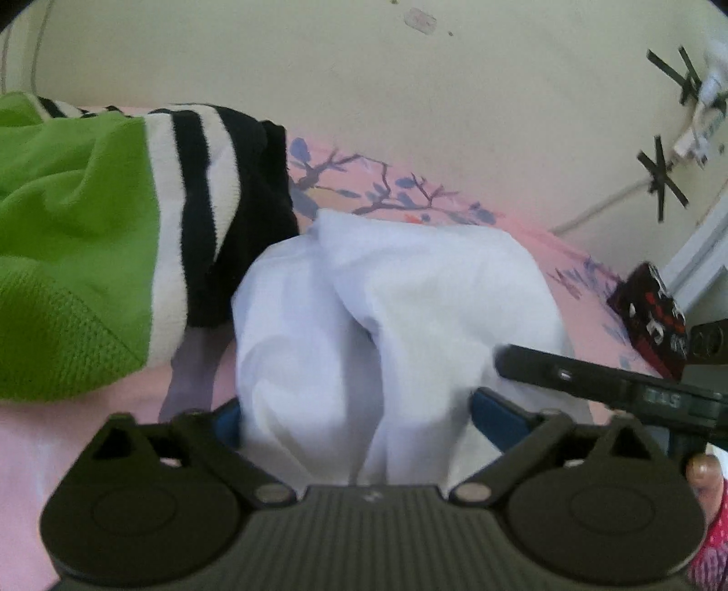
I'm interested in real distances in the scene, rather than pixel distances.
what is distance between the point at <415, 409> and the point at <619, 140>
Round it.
about 0.55 m
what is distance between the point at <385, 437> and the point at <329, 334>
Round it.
about 0.05 m
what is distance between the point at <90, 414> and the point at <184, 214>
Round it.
about 0.10 m
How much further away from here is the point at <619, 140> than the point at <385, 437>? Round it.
about 0.25 m
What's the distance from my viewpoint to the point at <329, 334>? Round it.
about 0.14 m
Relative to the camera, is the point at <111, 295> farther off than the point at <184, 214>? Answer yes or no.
no
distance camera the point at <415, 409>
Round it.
about 0.13 m
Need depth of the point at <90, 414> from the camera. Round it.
about 0.11 m
